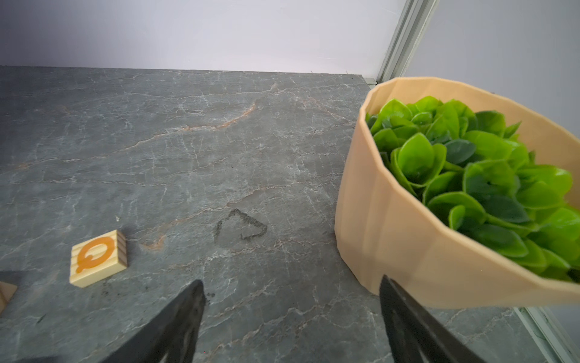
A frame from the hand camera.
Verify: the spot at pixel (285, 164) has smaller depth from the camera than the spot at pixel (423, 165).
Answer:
no
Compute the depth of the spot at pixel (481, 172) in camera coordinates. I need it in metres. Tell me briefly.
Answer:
I'd say 0.087 meters.
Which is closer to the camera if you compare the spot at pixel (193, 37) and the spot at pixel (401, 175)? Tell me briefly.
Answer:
The spot at pixel (401, 175), I think.
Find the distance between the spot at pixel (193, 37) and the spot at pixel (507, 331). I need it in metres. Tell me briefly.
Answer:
The distance is about 0.509 meters.
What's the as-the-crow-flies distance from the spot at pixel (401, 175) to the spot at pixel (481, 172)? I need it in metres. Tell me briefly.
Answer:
~0.033 meters
